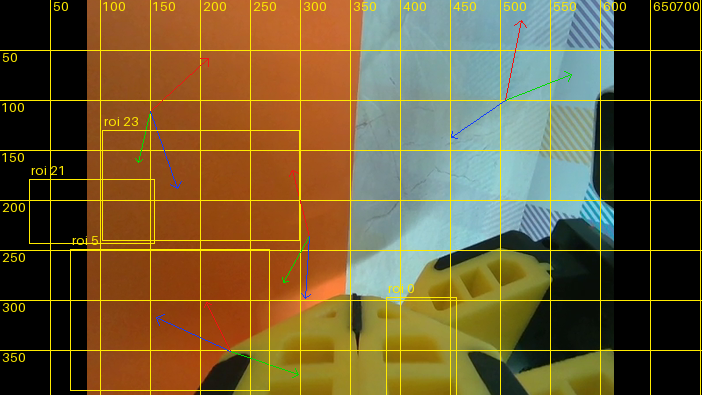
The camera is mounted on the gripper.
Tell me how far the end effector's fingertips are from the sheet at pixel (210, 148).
5.7 cm
